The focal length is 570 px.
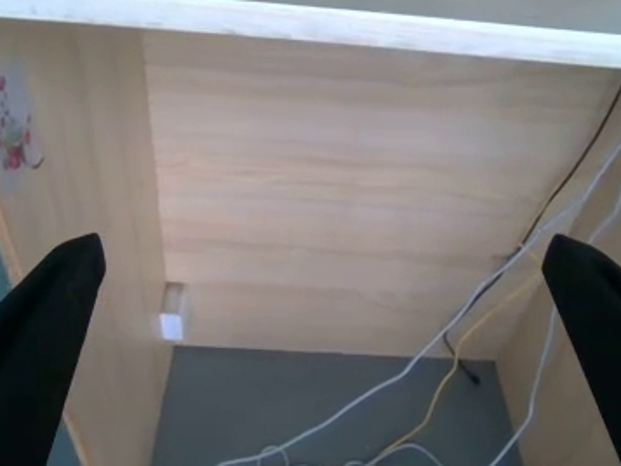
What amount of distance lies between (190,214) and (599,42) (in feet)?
2.666

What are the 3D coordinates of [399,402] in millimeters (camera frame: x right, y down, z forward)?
(191, 363, 1246)

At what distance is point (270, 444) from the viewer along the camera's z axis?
1.154 metres

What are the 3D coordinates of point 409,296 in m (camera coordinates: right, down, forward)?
(0.202, 0.132, 1.203)

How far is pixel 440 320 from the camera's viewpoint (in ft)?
4.130

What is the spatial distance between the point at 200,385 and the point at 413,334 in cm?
46.7

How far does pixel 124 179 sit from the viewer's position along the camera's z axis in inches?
30.52

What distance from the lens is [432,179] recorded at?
1.012 metres

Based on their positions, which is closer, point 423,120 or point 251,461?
point 423,120

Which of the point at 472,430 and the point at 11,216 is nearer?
the point at 11,216

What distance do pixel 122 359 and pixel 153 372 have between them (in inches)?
10.33

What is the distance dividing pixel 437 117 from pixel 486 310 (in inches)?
18.86

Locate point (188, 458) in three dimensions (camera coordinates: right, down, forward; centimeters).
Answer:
(-23.3, 43.7, 111.3)

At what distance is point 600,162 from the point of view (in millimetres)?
977

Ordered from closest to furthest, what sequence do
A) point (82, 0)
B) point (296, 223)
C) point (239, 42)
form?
point (82, 0), point (239, 42), point (296, 223)

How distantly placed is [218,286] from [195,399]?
24.6 cm

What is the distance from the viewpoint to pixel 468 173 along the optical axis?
1.003 m

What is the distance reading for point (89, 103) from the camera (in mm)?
612

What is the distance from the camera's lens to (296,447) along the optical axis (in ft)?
3.786

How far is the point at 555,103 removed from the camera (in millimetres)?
924

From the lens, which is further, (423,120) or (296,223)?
(296,223)

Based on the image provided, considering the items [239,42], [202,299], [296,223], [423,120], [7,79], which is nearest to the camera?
[7,79]

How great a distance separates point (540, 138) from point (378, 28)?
73.6cm
